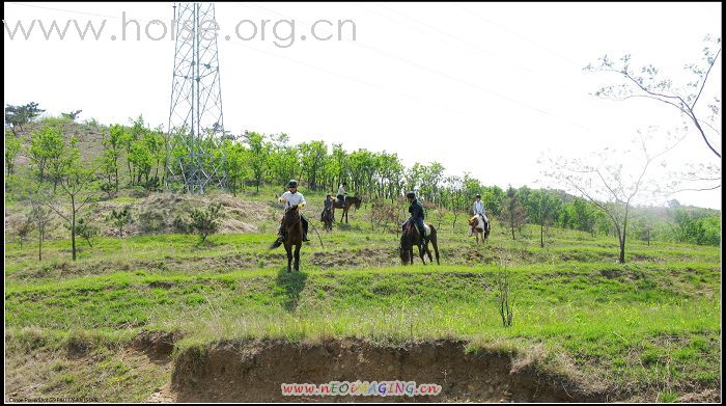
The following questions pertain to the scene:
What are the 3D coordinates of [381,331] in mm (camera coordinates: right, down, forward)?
(317, 2248, 9734)

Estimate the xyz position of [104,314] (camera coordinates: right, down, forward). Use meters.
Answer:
(-6.61, 2.84, 14.23)

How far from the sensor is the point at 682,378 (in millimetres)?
7906

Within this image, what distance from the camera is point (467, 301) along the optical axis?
1520cm

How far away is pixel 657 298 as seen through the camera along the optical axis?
16797 millimetres

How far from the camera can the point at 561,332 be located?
9.23 m

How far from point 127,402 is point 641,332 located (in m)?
8.93

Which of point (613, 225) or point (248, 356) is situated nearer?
point (248, 356)

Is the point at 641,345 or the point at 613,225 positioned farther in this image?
the point at 613,225

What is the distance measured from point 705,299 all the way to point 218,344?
14.2 m

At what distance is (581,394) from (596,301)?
868cm

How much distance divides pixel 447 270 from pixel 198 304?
7.41 m

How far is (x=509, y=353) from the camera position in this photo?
8773 mm

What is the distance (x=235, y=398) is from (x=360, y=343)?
2.34 m

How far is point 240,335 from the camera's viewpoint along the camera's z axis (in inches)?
408

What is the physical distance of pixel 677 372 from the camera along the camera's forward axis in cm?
802

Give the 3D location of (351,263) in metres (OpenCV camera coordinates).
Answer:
(-0.44, 2.24, 20.70)

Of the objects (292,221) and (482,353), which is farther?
(292,221)

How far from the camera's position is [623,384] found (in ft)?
26.1

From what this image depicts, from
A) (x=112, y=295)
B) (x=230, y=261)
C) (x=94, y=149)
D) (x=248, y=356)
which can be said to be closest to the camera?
(x=248, y=356)

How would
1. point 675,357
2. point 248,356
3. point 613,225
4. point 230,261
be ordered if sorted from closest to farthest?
point 675,357 → point 248,356 → point 230,261 → point 613,225

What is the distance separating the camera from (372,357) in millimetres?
9477

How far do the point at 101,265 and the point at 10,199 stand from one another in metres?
20.6
